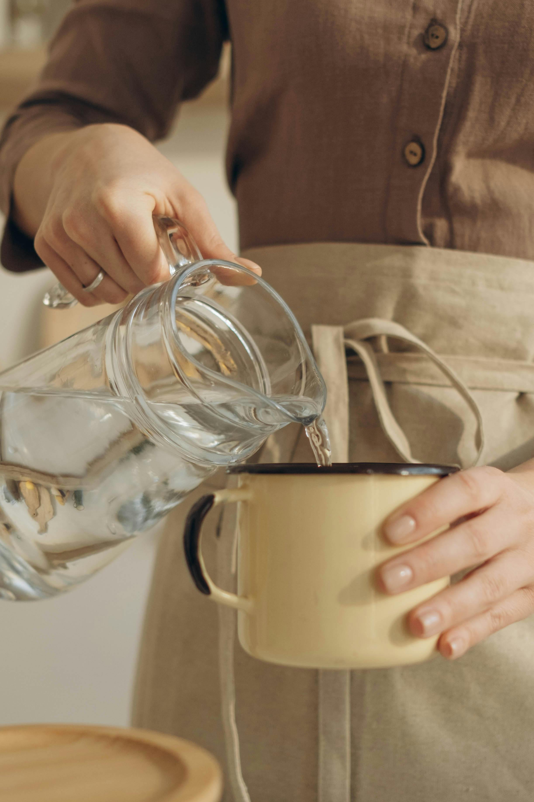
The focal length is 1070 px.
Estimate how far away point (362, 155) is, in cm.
53.6
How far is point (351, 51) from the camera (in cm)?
52.2
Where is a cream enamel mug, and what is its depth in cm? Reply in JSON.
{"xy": [318, 564], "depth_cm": 39.8}
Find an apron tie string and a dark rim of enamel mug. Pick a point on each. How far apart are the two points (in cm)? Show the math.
Apron tie string: pixel (378, 385), depth ≈ 50.7 cm
Dark rim of enamel mug: pixel (348, 468), depth ≈ 39.1 cm
Gap in the image plane ≈ 4.0 cm
Depth gap = 50.7 - 39.1 = 11.6 cm
Distance = sqrt(gap in the image plane^2 + depth gap^2) = sqrt(4.0^2 + 11.6^2) = 12.3 cm
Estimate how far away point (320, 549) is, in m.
0.397
